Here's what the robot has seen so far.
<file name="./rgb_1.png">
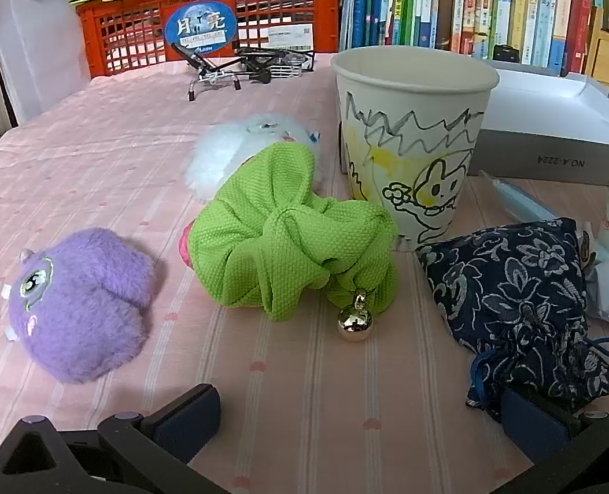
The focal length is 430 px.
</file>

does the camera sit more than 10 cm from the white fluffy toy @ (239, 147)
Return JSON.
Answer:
{"result": true}
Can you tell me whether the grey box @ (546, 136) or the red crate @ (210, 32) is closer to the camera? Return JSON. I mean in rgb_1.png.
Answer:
{"result": "grey box"}
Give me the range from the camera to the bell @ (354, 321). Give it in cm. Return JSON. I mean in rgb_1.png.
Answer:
{"result_cm": 16.3}
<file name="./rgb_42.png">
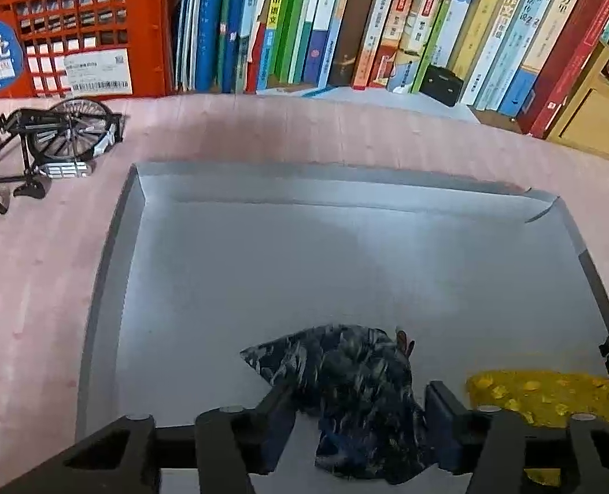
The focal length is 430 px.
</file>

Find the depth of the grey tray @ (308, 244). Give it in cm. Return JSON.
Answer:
{"result_cm": 26.1}
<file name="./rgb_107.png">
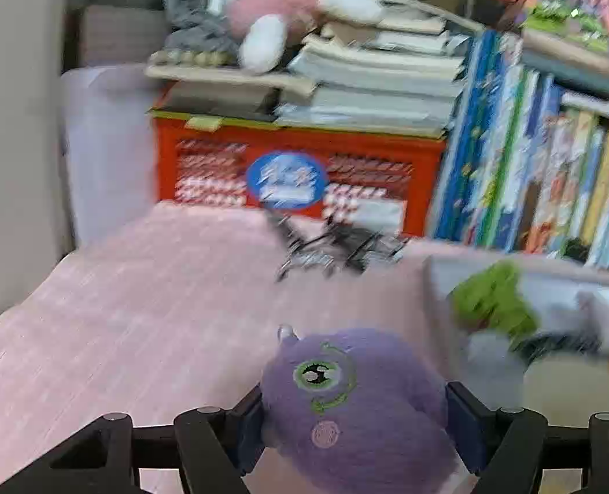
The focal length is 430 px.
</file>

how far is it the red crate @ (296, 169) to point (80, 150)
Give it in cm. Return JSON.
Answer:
{"result_cm": 27.0}
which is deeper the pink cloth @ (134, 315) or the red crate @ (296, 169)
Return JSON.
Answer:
{"result": "red crate"}
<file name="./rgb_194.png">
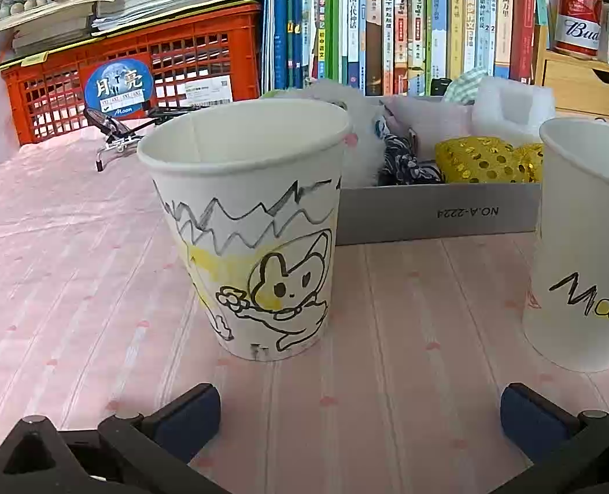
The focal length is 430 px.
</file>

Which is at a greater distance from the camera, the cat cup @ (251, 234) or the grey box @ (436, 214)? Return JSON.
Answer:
{"result": "grey box"}
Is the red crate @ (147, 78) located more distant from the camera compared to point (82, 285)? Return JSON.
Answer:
{"result": true}
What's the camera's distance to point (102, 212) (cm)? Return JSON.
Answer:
{"result_cm": 31.0}
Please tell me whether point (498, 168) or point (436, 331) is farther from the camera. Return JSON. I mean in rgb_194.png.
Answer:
{"result": "point (498, 168)"}
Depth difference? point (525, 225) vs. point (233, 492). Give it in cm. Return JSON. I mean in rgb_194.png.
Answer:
{"result_cm": 10.9}
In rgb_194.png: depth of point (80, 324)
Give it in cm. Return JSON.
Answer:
{"result_cm": 20.0}
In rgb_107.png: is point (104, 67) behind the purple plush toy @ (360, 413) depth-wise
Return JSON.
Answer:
{"result": true}
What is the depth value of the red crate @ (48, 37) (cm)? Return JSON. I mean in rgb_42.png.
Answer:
{"result_cm": 27.4}
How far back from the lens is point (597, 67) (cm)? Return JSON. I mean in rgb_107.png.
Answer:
{"result_cm": 46.5}
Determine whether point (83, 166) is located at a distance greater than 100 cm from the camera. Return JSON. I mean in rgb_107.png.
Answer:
{"result": false}
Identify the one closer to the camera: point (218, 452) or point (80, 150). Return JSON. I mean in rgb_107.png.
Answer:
{"result": "point (218, 452)"}
